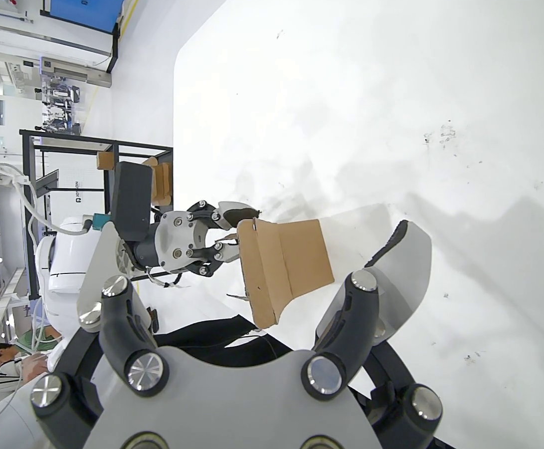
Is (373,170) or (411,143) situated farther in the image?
(373,170)

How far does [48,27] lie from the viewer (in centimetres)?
273.7

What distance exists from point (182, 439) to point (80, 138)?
1543 mm

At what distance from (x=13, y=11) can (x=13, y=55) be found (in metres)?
0.691

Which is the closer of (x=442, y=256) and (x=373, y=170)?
(x=442, y=256)

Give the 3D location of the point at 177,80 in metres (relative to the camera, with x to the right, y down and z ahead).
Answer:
(-0.254, -0.378, 0.574)

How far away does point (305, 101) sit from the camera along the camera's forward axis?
1.019 ft

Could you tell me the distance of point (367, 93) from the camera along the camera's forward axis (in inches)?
9.99

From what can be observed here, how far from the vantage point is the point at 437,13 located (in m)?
0.199

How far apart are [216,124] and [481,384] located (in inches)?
20.23

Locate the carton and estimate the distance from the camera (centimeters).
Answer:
(288, 262), 25.6 centimeters

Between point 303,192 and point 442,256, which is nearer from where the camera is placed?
point 442,256

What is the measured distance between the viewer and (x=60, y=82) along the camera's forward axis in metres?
3.469

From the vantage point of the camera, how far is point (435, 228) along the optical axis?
0.226 metres

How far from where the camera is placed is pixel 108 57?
3441 millimetres

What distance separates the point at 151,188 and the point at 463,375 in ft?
1.062

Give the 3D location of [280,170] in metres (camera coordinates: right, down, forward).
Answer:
(0.007, -0.078, 0.355)

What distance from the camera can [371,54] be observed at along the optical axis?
0.246 m
